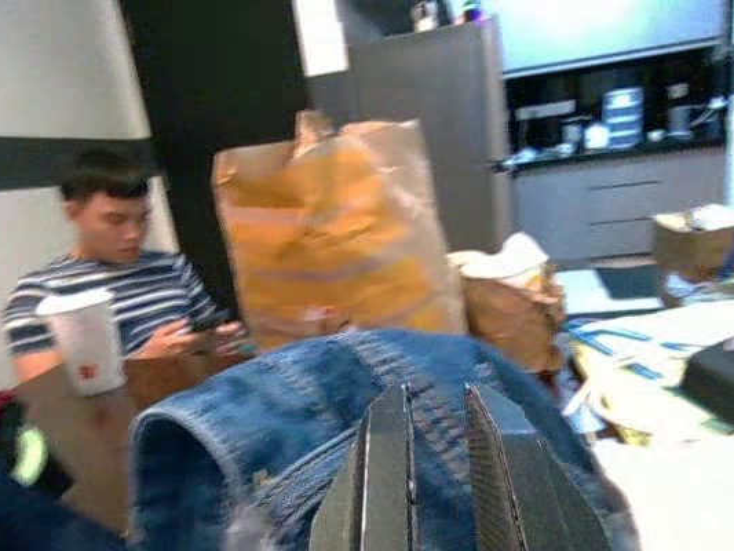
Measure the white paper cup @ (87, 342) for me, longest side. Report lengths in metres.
0.126 m.
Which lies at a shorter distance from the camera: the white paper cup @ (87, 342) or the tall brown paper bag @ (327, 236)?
The tall brown paper bag.
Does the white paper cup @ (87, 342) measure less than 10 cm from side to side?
Yes.
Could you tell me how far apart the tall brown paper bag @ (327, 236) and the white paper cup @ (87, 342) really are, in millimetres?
447 mm.
